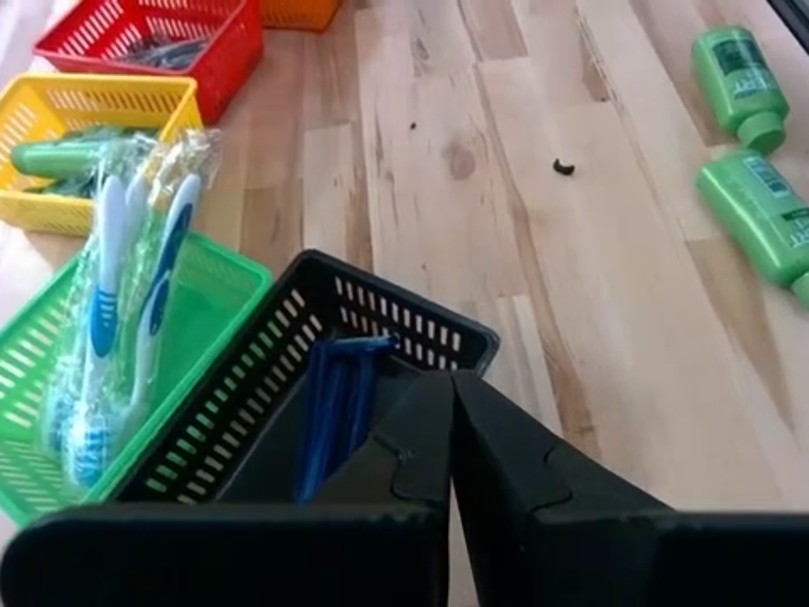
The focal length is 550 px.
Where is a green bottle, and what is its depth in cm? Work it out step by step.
Position in the image: (792, 250)
Endpoints: (749, 255), (806, 206)
Span in the image = √((806 - 749)² + (255 - 206)²) = 75 px
Physical span ≈ 3.8 cm
Distance = focal length × physical span / span in the image = 550 × 3.8 / 75 = 27.9 cm
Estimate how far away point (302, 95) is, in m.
0.44
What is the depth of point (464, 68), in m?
0.43
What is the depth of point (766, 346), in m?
0.28
